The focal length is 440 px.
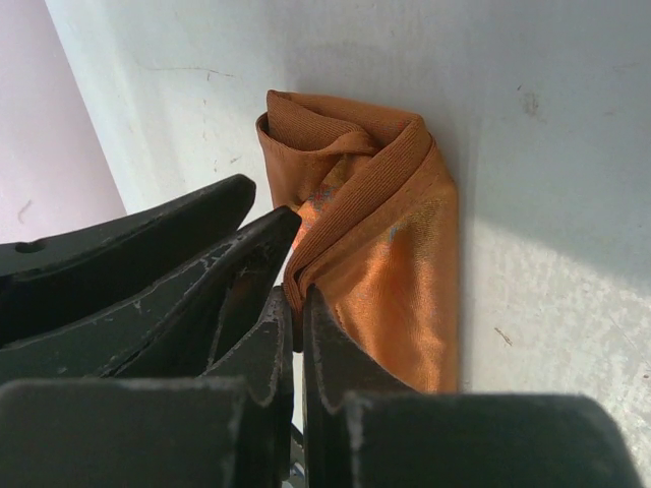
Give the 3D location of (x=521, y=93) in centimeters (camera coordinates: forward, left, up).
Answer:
(11.0, -4.8, 3.7)

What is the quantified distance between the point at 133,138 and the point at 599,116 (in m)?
0.40

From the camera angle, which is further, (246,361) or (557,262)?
(557,262)

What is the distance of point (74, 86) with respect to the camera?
56.8 centimetres

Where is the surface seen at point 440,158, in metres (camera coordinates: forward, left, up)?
(0.135, -0.035, 0.026)

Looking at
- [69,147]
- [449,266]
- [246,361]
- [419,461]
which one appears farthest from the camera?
[69,147]

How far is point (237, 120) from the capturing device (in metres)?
0.23

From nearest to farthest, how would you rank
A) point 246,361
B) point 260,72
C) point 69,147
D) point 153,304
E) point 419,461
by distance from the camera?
point 419,461, point 246,361, point 153,304, point 260,72, point 69,147

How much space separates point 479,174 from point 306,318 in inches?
2.59

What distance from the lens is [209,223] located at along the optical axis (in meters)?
0.16

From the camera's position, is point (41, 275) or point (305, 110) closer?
point (41, 275)

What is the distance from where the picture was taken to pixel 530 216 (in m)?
0.12

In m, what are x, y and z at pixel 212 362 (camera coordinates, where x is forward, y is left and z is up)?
(0.137, 0.036, -0.038)

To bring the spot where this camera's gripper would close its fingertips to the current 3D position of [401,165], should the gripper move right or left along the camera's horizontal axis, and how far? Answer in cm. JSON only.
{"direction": "right", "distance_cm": 3.0}

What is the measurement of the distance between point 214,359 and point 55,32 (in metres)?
0.58

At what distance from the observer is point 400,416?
3.2 centimetres

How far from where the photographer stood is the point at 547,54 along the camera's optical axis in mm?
101

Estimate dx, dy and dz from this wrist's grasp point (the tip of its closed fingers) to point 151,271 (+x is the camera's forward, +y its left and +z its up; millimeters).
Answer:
(2, 52, 7)

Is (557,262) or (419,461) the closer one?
(419,461)

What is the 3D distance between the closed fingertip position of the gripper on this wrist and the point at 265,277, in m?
0.02

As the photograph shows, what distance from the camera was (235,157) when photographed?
0.25 meters

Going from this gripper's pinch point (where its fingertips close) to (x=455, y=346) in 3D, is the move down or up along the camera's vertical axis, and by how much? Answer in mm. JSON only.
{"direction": "down", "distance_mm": 21}

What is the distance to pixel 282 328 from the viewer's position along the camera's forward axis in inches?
4.11

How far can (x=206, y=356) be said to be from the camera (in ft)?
0.45

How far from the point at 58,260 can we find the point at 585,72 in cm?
14.6

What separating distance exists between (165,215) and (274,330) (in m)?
0.07

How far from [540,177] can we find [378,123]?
0.166 feet
